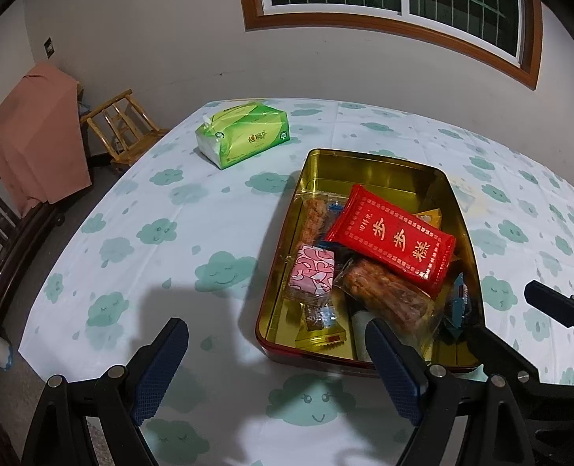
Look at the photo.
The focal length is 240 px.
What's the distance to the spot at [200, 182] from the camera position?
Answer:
The range from the camera to the spot at [200, 182] is 34cm.
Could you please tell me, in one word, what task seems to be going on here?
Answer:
Sorting
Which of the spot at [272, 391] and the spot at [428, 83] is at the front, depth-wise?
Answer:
In this photo, of the spot at [272, 391] and the spot at [428, 83], the one closer to the camera is the spot at [272, 391].
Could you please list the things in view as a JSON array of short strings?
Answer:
["table with patterned cover", "tray", "red packet", "brown packets", "pink and white patterned packet", "yellow packet", "dark blue packet", "green and white packet", "wooden chair", "window", "brownish-pink cloth", "black gripper"]
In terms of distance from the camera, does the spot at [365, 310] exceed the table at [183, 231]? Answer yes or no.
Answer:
no
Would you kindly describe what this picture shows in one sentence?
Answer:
A black two-fingered gripper is over a table with a pale patterned cover, on which a tray full of packaged items stands near a separate green and white packet, with a wooden chair and a window in the background.
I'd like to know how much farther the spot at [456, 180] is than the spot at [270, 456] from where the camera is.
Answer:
The camera's distance to the spot at [456, 180] is greater than its distance to the spot at [270, 456] by 20cm.
